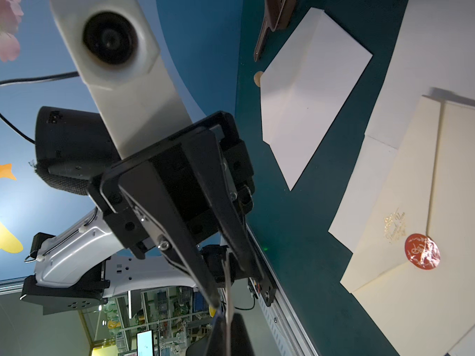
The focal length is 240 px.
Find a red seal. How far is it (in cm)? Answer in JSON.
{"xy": [422, 251], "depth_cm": 21.3}
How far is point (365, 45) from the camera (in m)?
0.25
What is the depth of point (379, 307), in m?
0.26
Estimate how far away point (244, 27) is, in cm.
57.3
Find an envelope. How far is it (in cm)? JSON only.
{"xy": [471, 189], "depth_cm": 17.6}
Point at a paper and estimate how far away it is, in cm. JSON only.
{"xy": [311, 75], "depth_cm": 33.7}
